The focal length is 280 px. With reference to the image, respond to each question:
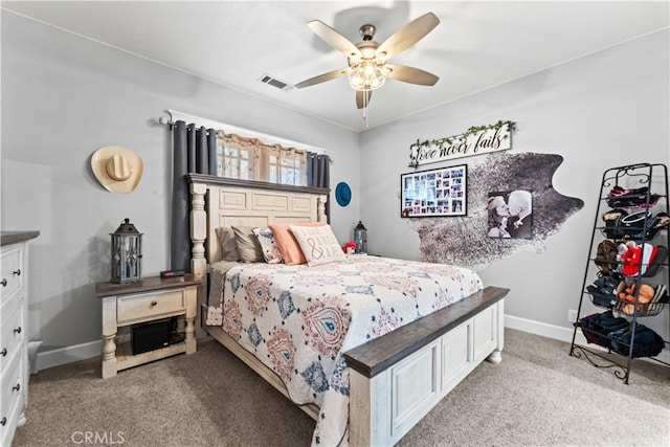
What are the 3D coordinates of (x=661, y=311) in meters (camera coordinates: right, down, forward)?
(2.55, 0.69, 2.19)

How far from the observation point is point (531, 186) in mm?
2949

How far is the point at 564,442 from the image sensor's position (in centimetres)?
146

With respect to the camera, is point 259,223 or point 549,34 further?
point 259,223

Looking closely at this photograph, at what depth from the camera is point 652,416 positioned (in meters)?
1.65

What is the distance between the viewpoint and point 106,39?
238cm

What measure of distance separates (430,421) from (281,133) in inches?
131

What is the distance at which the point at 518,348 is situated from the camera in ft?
8.43

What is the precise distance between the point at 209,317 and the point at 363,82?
236 centimetres

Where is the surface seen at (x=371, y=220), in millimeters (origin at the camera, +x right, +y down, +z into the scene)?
(583, -51, 4523)

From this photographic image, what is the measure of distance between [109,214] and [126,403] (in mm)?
1548

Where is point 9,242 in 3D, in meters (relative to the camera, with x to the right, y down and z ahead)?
(-1.38, 0.08, 1.19)

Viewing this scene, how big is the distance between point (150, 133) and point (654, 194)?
4366mm

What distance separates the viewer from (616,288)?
223 cm

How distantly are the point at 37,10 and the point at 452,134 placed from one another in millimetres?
4007

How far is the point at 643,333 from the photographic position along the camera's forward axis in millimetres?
2162

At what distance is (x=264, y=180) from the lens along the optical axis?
135 inches

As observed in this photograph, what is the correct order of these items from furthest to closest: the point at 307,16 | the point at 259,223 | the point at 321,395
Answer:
the point at 259,223, the point at 307,16, the point at 321,395

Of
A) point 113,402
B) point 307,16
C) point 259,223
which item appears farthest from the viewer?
point 259,223

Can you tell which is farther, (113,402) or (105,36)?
(105,36)

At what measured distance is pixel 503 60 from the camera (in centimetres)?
269

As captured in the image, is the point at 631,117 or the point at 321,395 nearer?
the point at 321,395

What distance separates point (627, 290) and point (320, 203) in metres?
3.13
